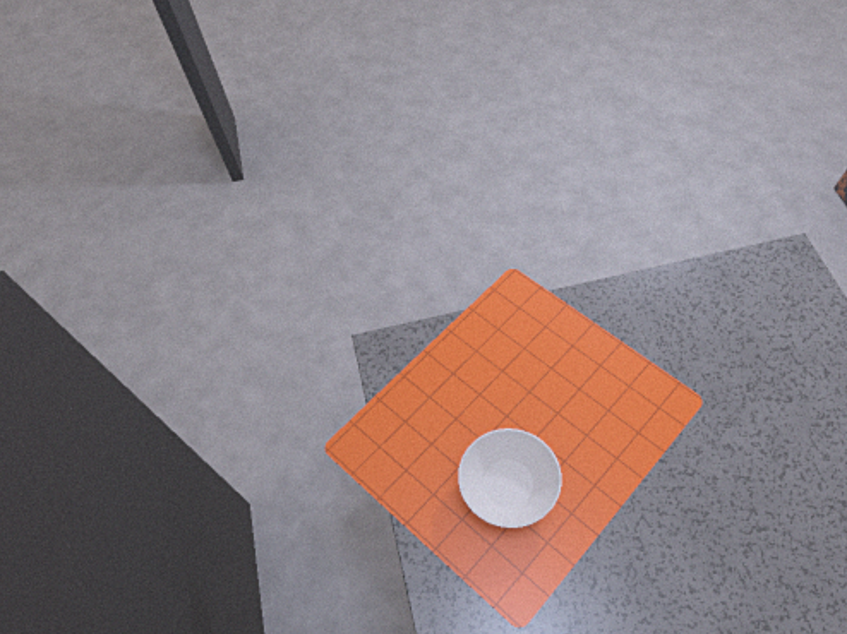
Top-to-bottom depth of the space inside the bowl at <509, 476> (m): 0.030
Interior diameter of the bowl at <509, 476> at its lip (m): 0.129
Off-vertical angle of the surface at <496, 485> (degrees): 90
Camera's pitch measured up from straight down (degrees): 33
